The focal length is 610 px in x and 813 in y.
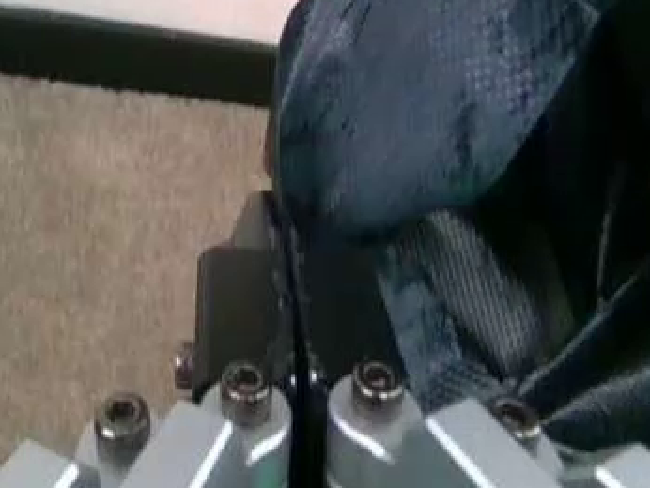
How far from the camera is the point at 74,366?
0.389m

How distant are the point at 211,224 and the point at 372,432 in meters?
0.428

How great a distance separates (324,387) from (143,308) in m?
0.365

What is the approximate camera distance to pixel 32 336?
38.7 cm

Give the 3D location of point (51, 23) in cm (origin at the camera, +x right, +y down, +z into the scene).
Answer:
(-23.4, -14.3, 49.2)

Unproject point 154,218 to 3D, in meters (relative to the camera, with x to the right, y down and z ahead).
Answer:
(-0.138, -0.015, 0.483)

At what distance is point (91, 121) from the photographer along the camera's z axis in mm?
509

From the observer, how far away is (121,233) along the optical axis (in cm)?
46.1

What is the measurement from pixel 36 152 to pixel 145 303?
0.458ft

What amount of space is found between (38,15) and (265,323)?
0.474m

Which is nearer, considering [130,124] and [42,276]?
[42,276]

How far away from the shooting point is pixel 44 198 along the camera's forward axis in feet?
1.472

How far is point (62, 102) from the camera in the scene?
0.506m

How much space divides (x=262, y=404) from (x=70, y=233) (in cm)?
40.0

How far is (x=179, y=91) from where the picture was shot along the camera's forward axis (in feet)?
1.858

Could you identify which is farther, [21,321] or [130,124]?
[130,124]

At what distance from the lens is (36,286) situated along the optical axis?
40.8cm

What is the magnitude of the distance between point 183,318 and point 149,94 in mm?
193

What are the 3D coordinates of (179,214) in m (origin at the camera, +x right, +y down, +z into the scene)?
(-0.120, -0.018, 0.495)

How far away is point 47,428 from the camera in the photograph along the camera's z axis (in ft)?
1.186
